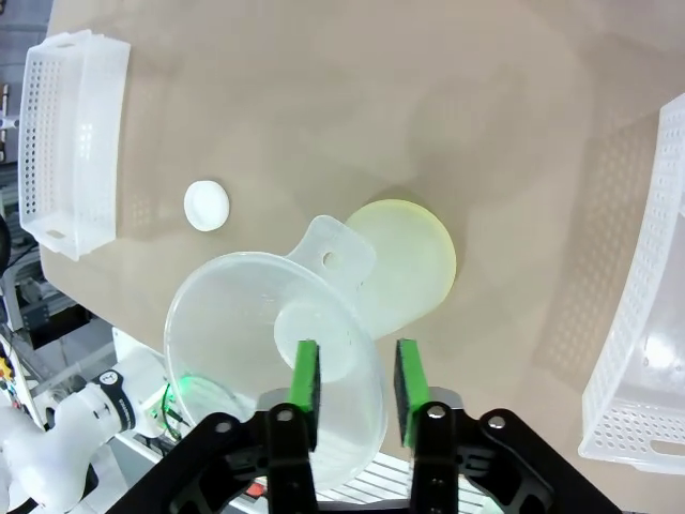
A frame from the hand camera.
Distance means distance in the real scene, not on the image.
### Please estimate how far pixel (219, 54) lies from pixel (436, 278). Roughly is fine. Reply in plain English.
The distance of pixel (219, 54) from pixel (436, 278) is about 31 centimeters.

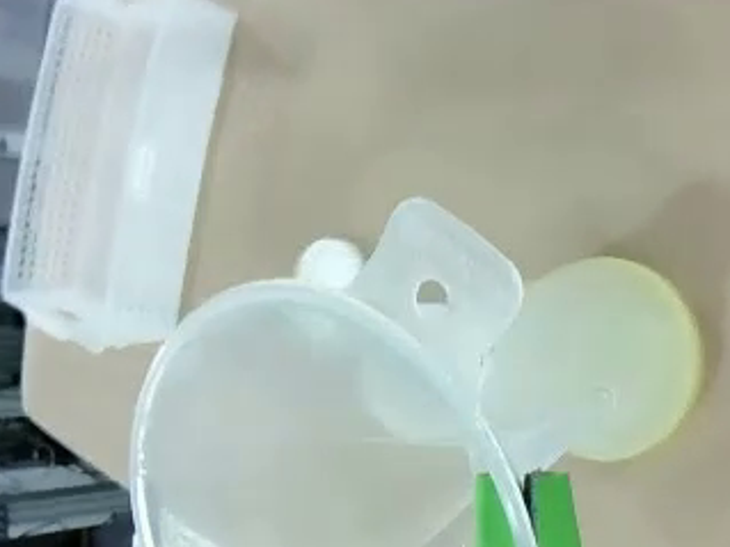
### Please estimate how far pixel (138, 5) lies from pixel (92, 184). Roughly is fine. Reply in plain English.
The distance of pixel (138, 5) from pixel (92, 184) is about 19 centimeters.

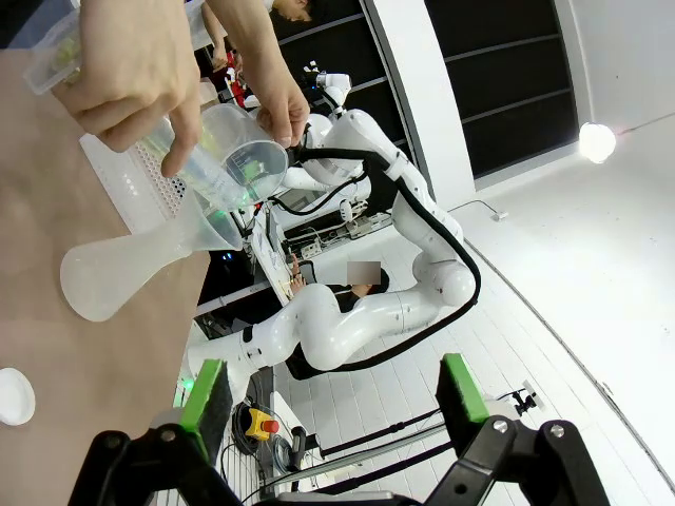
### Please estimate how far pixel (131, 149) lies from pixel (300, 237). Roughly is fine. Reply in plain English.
The distance of pixel (131, 149) from pixel (300, 237) is about 429 centimeters.

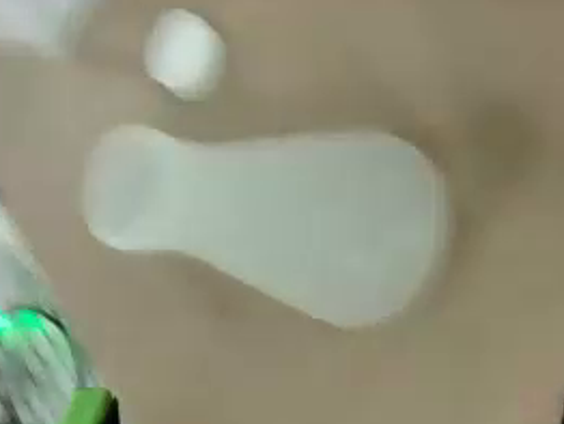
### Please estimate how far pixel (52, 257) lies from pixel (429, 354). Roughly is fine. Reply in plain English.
The distance of pixel (52, 257) from pixel (429, 354) is about 35 centimeters.

